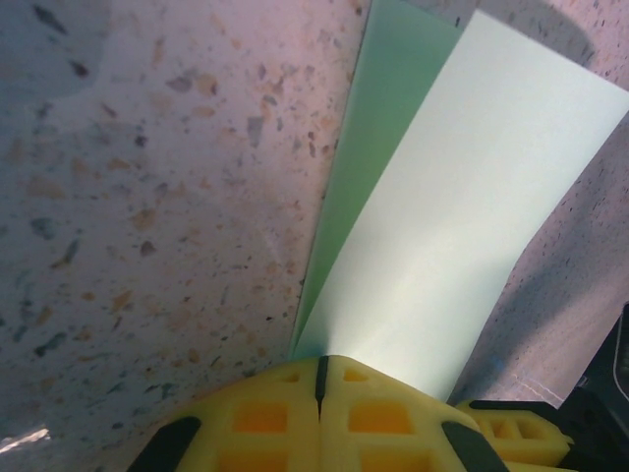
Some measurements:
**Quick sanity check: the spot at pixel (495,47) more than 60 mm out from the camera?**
yes

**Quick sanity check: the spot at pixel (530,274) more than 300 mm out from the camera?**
no

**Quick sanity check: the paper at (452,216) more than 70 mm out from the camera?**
yes

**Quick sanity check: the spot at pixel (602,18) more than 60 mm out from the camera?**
yes

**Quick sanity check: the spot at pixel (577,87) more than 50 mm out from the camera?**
yes

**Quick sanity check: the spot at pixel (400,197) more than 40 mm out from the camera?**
yes

